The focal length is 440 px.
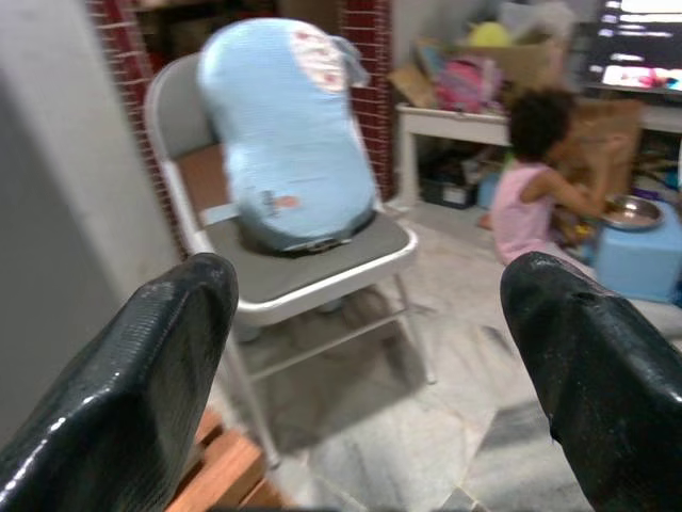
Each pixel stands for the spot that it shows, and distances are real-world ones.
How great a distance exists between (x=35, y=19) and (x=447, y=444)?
114.3 cm

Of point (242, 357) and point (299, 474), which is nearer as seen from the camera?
point (299, 474)

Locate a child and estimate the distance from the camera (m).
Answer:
(537, 187), 1.237 m

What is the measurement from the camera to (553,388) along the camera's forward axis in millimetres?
81

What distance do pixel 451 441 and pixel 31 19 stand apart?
1.149 meters

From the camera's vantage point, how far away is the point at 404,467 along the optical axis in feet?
2.932

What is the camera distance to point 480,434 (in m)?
0.938

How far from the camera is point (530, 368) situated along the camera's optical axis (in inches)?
3.57

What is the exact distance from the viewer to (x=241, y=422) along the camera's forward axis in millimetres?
1011

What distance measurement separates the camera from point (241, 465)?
28.41 inches

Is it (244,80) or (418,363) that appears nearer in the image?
(244,80)

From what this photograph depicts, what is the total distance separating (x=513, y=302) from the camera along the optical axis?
9.6 centimetres

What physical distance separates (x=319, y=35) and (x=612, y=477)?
98.0cm

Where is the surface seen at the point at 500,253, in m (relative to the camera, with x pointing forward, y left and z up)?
(1.420, -0.511, 0.018)

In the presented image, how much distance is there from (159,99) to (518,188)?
0.985 meters

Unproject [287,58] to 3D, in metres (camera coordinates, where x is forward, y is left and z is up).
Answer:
(0.869, 0.114, 0.403)

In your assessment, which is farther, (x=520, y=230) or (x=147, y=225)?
(x=520, y=230)

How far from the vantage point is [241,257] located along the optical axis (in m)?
0.847
